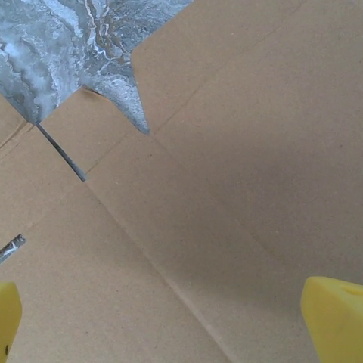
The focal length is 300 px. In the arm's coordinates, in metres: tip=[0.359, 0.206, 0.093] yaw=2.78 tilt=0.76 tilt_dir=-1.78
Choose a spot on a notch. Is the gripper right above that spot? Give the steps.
Notch: pixel (130, 96)
Where the gripper would land: (181, 285)
Gap right in the picture ≈ -0.028 m
Gap up in the picture ≈ 0.121 m
Picture right, in the arm's axes = (cos(yaw), sin(yaw)) = (cos(2.78), sin(2.78)) = (-0.935, 0.354)
Picture up, in the arm's axes = (-sin(yaw), cos(yaw)) = (-0.354, -0.935)
Move = gap right × picture right + gap up × picture up = -0.028 × (-0.935, 0.354) + 0.121 × (-0.354, -0.935) = (-0.017, -0.123) m
Target = tip + move = (0.359, 0.206) + (-0.017, -0.123) = (0.342, 0.083) m
Length of the move = √((-0.017)² + (-0.123)²) = 0.124 m
Lined up (within 0.02 m)? 0.124 ≥ 0.02, so no
